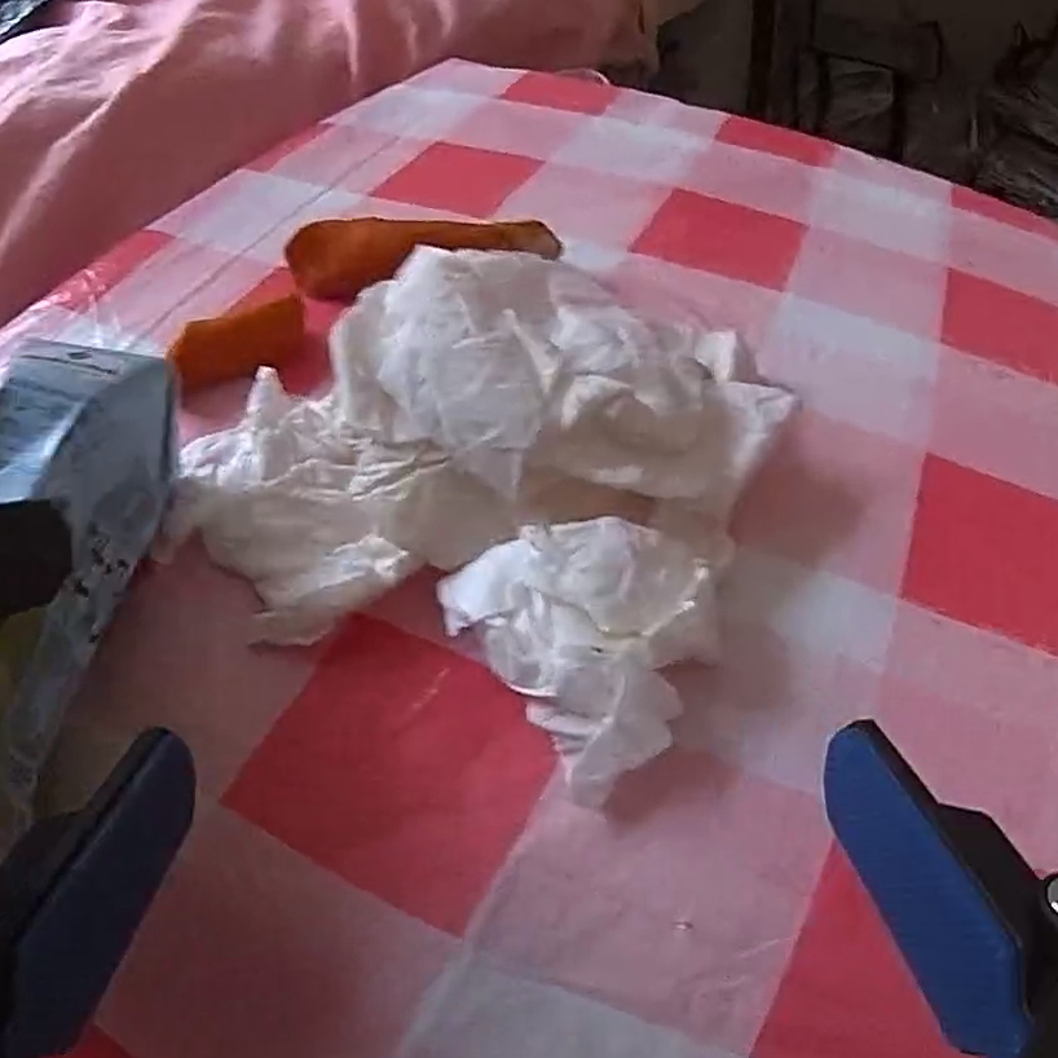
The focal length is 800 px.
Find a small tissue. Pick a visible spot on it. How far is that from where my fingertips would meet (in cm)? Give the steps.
Where the fingertips would meet: at (512, 737), depth ~ 12.9 cm
Small tissue: at (582, 630), depth ~ 15.2 cm
Ahead = object depth - fingertip depth = 15.2 - 12.9 = 2.3 cm
Right of the fingertips ~ 1.4 cm
Down from the fingertips ~ -1.5 cm
Total distance = sqrt(ahead**2 + right**2 + down**2) = sqrt(2.3**2 + 1.4**2 + (-1.5)**2) = 3.1 cm
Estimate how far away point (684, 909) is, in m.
0.131
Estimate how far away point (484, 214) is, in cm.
28.9
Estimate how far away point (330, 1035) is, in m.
0.117
